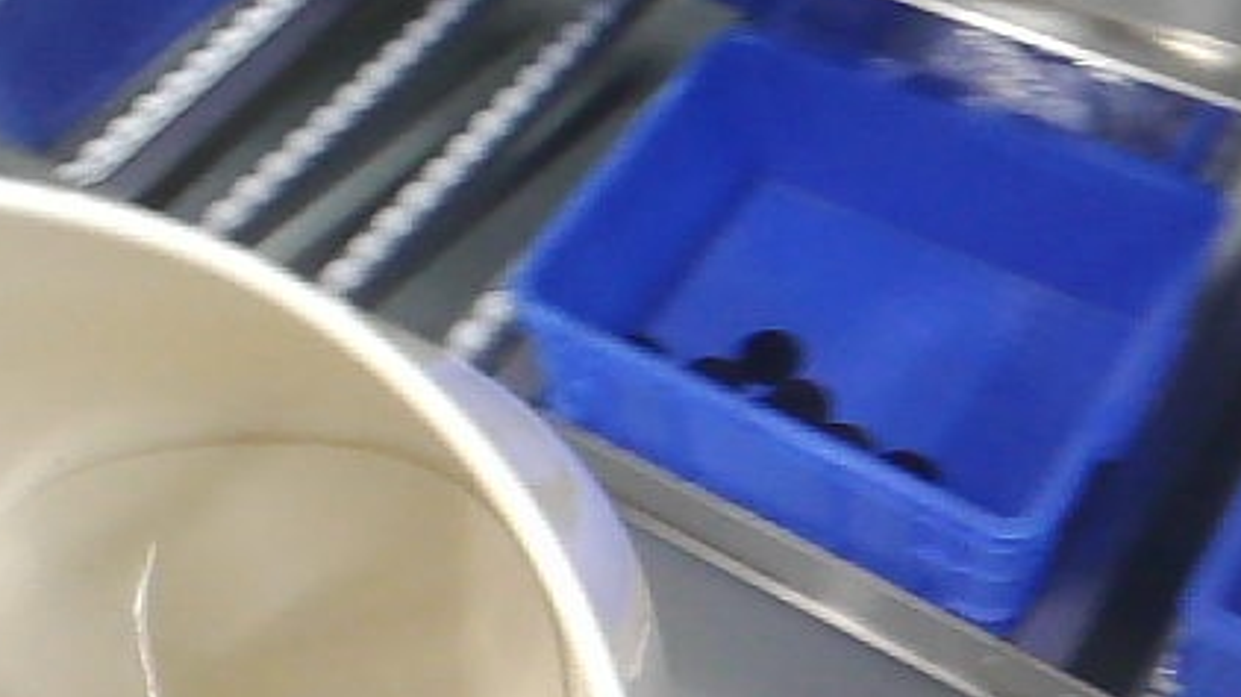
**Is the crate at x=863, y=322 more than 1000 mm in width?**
no

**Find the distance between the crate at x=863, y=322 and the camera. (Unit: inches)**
46.7

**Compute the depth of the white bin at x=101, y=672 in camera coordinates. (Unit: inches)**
8.1

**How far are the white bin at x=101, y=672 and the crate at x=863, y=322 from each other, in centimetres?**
101.7

